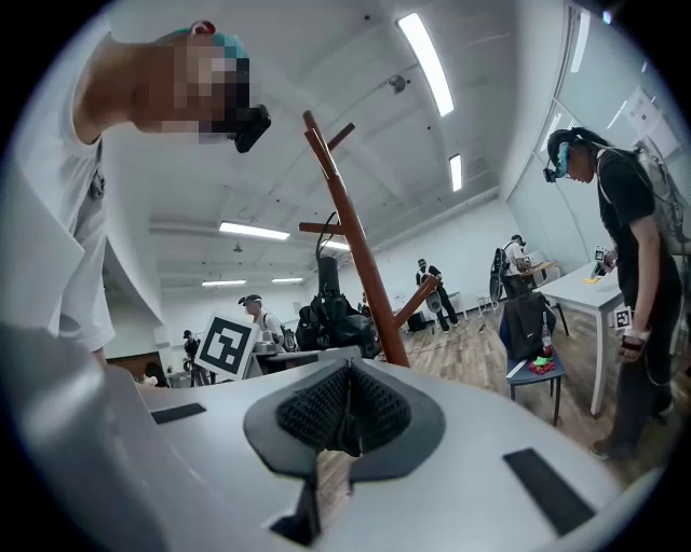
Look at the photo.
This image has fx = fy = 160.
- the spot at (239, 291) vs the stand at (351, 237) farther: The spot at (239, 291).
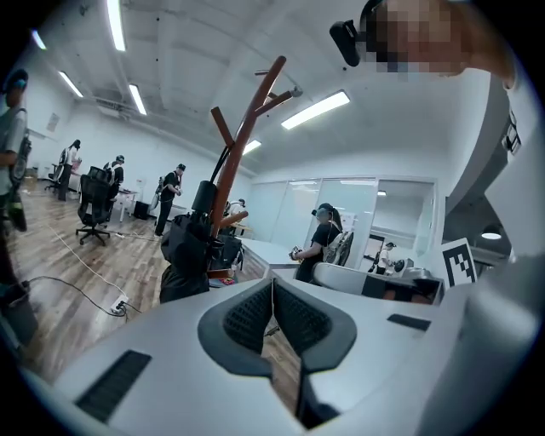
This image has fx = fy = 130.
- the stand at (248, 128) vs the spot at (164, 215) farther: The spot at (164, 215).
